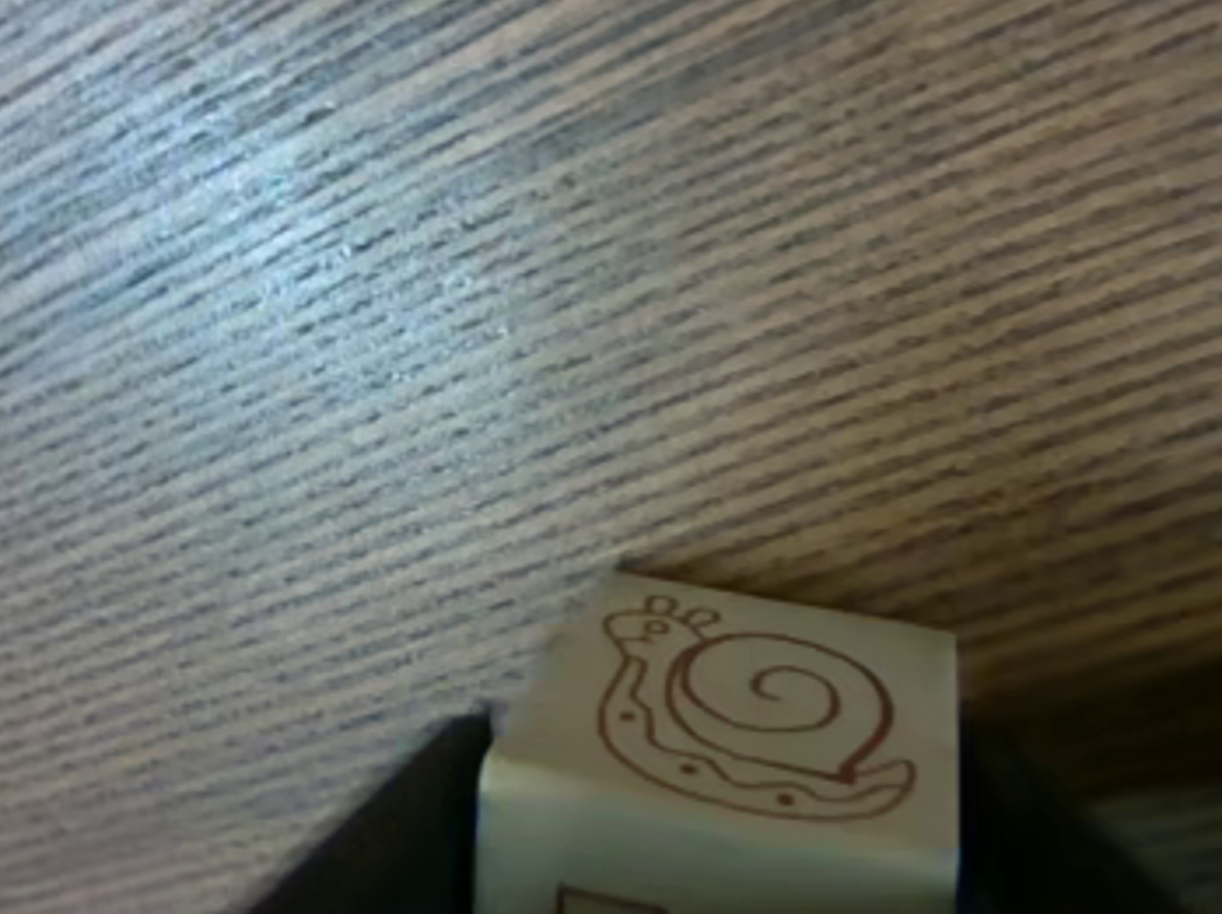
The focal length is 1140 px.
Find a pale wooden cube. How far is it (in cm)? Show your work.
Position in the image: (719, 772)
Edge pixels: (481, 782), (957, 782)
Span in pixels = 957 − 481 = 476 px
Real span ≈ 3.2 cm
Distance from the camera = focal length × real span ÷ span in pixels = 1140 × 3.2 ÷ 476 = 7.7 cm
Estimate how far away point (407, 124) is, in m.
0.098
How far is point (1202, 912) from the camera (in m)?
0.099
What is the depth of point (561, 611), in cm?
10.6
